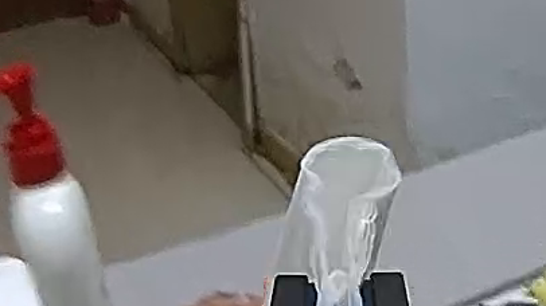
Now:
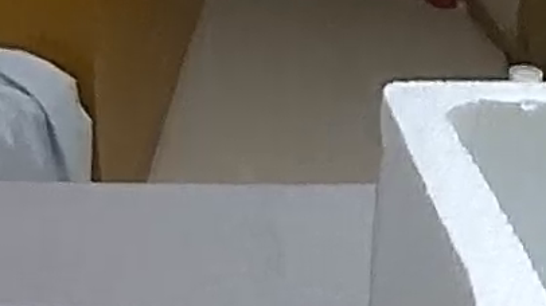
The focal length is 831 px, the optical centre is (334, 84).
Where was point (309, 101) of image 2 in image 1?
out of view
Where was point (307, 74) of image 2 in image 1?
out of view
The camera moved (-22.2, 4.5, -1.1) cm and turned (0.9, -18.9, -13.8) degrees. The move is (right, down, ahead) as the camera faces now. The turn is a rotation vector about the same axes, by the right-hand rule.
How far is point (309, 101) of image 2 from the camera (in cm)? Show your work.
In image 1: out of view, so can't triangulate
Estimated depth ≈ 270.2 cm
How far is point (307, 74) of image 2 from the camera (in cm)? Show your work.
In image 1: out of view, so can't triangulate
Estimated depth ≈ 291.3 cm
